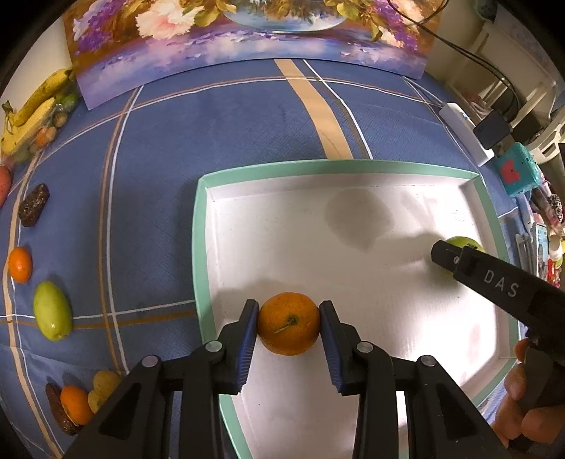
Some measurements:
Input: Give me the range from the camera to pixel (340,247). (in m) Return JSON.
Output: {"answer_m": 0.149}
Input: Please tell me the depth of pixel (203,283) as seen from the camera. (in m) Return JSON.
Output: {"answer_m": 0.110}
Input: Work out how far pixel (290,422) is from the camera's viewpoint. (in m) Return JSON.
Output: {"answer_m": 0.111}
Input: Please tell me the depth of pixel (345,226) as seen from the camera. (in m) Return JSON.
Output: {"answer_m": 0.154}
